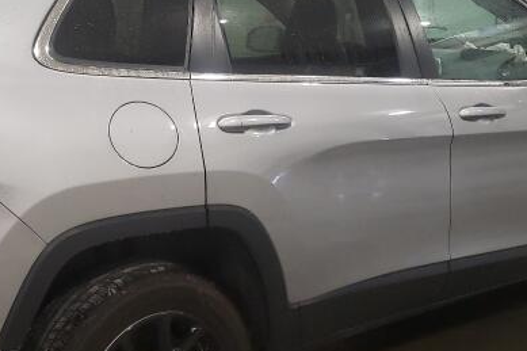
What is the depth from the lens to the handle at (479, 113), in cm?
282.9
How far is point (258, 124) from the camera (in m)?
2.21
